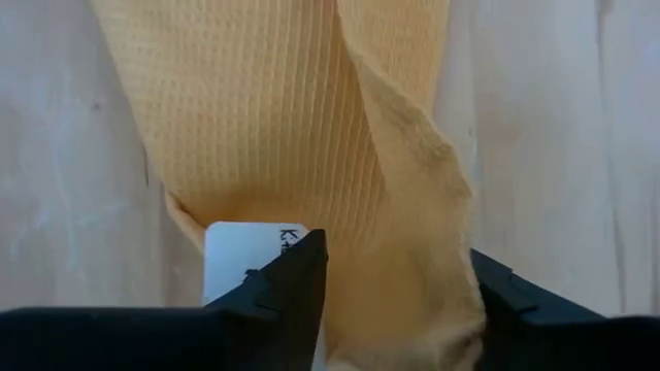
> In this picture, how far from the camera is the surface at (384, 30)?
about 0.114 metres
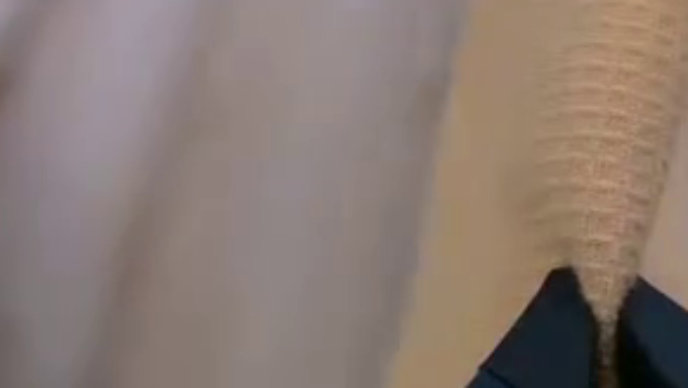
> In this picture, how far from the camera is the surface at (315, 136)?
about 0.314 metres
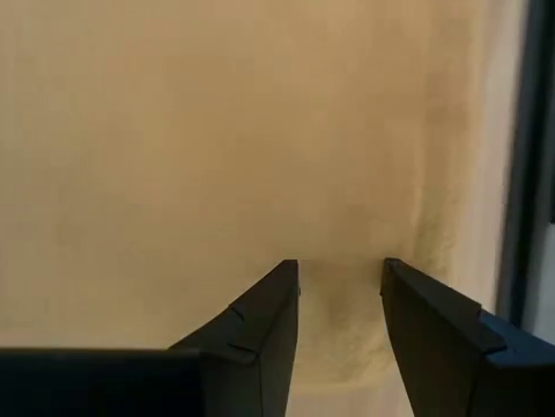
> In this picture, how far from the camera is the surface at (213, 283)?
about 0.114 metres
